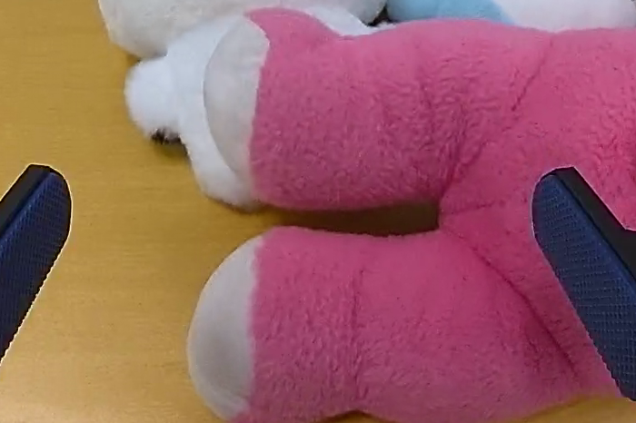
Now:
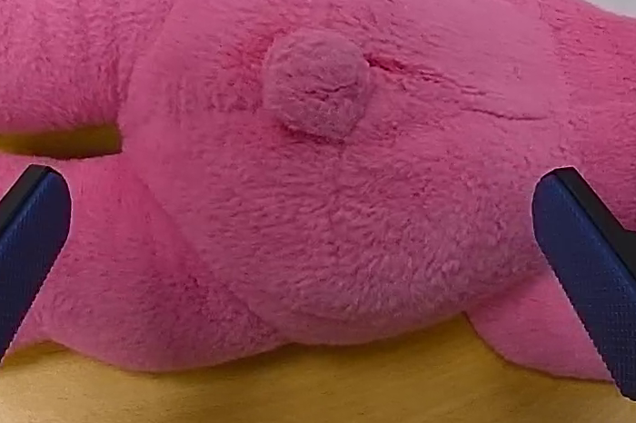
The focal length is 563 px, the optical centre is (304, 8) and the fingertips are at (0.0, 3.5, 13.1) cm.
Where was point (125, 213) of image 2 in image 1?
[473, 290]
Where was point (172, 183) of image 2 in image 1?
[536, 263]
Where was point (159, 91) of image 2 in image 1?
[523, 177]
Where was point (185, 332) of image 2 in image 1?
[513, 393]
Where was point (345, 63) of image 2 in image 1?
out of view
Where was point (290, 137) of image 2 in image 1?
out of view
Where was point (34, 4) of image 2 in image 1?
[374, 86]
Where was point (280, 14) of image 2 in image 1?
out of view
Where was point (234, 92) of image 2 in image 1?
[613, 180]
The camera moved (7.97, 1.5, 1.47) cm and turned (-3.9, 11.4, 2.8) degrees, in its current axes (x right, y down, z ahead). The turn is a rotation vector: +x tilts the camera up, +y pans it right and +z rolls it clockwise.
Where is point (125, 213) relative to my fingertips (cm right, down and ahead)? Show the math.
In image 1: (473, 290)
Lens distortion: too large to triangulate
Depth by eye ≈ 15.2 cm
Right of the camera ≈ -5.2 cm
Down from the camera ≈ 6.0 cm
Offset = (right, down, depth) - fingertips = (-5.2, 6.0, 15.2) - (0.0, 3.5, 13.1) = (-5.2, 2.5, 2.1) cm
Between the fingers? no
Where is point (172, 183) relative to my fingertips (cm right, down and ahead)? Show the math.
In image 1: (536, 263)
Lens distortion: too large to triangulate
Depth by eye ≈ 14.6 cm
Right of the camera ≈ -3.6 cm
Down from the camera ≈ 4.8 cm
Offset = (right, down, depth) - fingertips = (-3.6, 4.8, 14.6) - (0.0, 3.5, 13.1) = (-3.6, 1.3, 1.5) cm
Between the fingers? maybe
